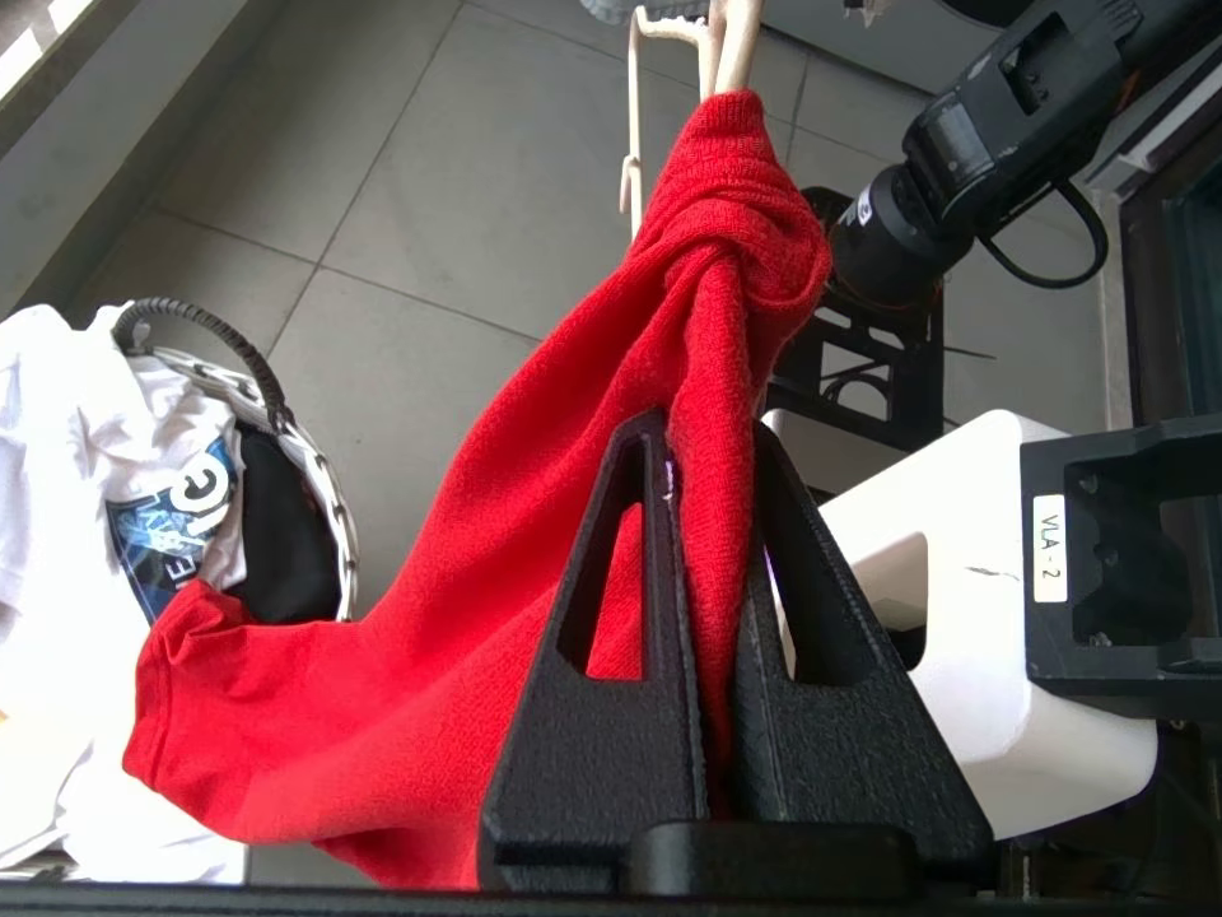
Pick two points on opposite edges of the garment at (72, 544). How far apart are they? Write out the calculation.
Physical size ≈ 36.8 cm
Endpoints: (71, 330), (74, 857)
Size in the image = √((74 - 71)² + (857 - 330)²) = 527 px
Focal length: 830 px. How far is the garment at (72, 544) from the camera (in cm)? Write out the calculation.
Depth = focal length × physical size / size in the image = 830 × 36.8 / 527 = 58.0 cm
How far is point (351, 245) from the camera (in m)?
1.130
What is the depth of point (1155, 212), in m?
1.424
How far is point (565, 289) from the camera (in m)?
1.197
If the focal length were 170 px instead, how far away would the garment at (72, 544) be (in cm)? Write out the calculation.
Depth = focal length × physical size / size in the image = 170 × 36.8 / 527 = 11.9 cm
